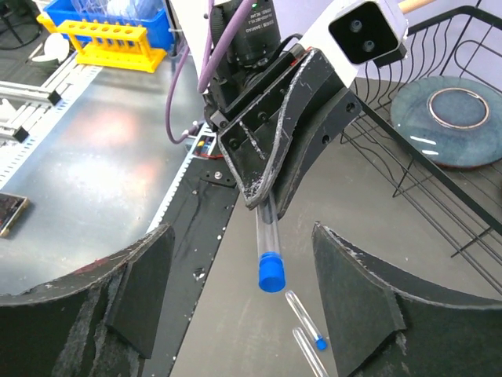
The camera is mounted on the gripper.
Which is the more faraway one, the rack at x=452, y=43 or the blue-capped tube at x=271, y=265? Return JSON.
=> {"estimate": "rack"}
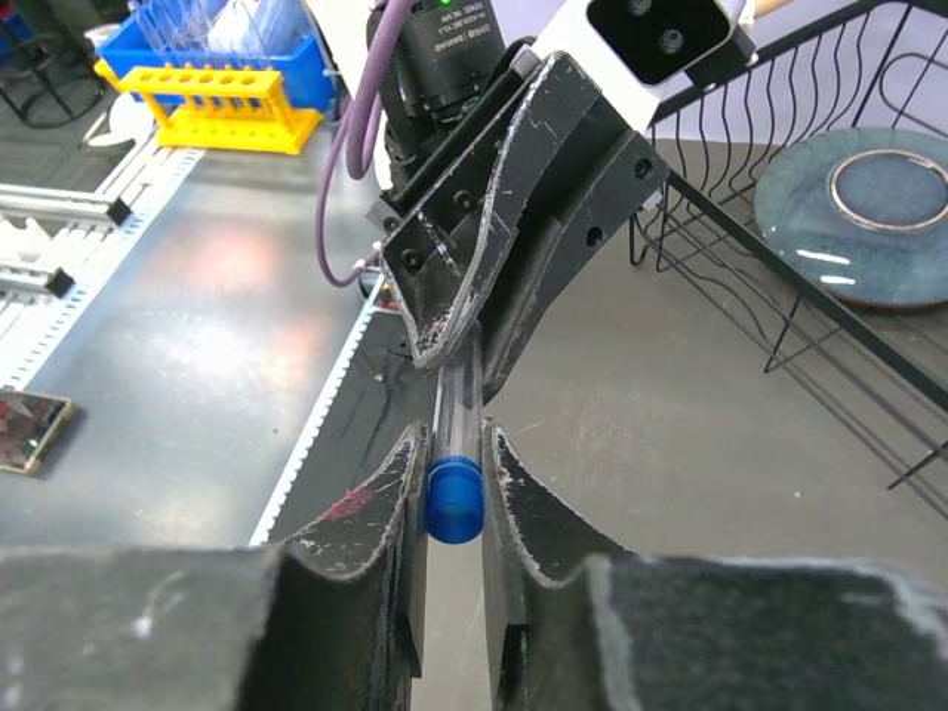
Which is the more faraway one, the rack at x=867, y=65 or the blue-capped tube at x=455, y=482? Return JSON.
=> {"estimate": "rack"}
